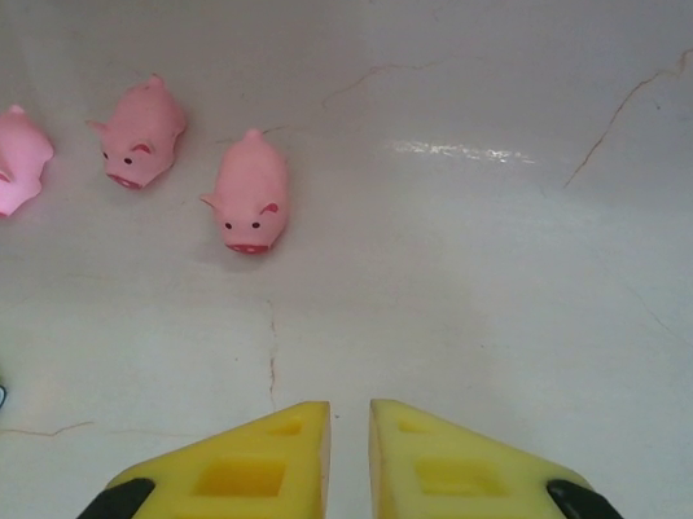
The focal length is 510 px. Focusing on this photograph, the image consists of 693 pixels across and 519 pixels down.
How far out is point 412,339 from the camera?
204 mm

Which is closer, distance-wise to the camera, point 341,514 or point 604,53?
point 341,514

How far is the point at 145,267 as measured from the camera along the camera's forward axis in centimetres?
22.4

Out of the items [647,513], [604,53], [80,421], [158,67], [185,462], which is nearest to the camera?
[185,462]

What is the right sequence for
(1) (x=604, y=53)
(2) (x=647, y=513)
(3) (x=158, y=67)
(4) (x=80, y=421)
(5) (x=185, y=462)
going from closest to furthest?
(5) (x=185, y=462), (2) (x=647, y=513), (4) (x=80, y=421), (1) (x=604, y=53), (3) (x=158, y=67)

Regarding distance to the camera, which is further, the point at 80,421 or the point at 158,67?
the point at 158,67

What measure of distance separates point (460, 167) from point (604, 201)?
0.061 metres

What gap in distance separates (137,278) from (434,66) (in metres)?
0.167

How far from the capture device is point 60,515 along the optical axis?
0.200 meters

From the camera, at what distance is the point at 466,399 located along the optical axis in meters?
0.196

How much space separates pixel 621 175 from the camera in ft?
0.702

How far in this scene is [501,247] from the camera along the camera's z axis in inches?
8.30

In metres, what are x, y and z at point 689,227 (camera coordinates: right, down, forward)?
(0.139, -0.013, 0.205)

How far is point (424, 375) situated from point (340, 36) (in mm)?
166

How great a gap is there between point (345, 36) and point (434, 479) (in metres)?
0.224

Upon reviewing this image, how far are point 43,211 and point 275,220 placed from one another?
0.119 metres

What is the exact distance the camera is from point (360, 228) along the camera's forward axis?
21.9 centimetres

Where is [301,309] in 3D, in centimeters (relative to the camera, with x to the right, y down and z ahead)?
(-1.9, 2.1, 21.2)

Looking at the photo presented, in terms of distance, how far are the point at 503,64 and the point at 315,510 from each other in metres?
0.220

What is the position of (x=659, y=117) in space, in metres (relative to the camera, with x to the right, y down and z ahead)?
(0.137, -0.062, 0.219)

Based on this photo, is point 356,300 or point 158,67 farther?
point 158,67

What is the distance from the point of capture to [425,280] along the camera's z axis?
210mm

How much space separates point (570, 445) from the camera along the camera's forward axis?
188 mm
